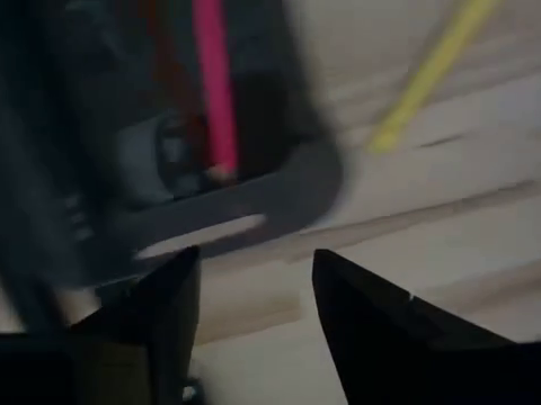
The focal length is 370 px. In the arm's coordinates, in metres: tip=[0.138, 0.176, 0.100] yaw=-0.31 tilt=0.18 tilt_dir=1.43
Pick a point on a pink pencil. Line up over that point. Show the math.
Pink pencil: at (213, 91)
Where the gripper would land: (253, 204)
Offset right in the picture ≈ -0.023 m
Offset up in the picture ≈ 0.067 m
Picture right, in the arm's axes = (cos(yaw), sin(yaw)) = (cos(-0.31), sin(-0.31)) = (0.952, -0.305)
Picture up, in the arm's axes = (-sin(yaw), cos(yaw)) = (0.305, 0.952)
Move = offset right × picture right + offset up × picture up = -0.023 × (0.952, -0.305) + 0.067 × (0.305, 0.952) = (-0.001, 0.071) m
New position = tip + move = (0.138, 0.176) + (-0.001, 0.071) = (0.137, 0.247) m
Length of the move = √((-0.001)² + 0.071²) = 0.071 m
Lined up to begin with (within 0.02 m)? 0.071 ≥ 0.02, so no
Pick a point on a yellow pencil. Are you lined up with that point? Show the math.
Yellow pencil: at (432, 73)
Where the gripper would land: (253, 204)
Offset right in the picture ≈ 0.098 m
Offset up in the picture ≈ 0.074 m
Picture right, in the arm's axes = (cos(yaw), sin(yaw)) = (cos(-0.31), sin(-0.31)) = (0.952, -0.305)
Picture up, in the arm's axes = (-sin(yaw), cos(yaw)) = (0.305, 0.952)
Move = offset right × picture right + offset up × picture up = 0.098 × (0.952, -0.305) + 0.074 × (0.305, 0.952) = (0.116, 0.041) m
New position = tip + move = (0.138, 0.176) + (0.116, 0.041) = (0.254, 0.217) m
Length of the move = √(0.116² + 0.041²) = 0.123 m
Lined up (within 0.02 m)? 0.123 ≥ 0.02, so no
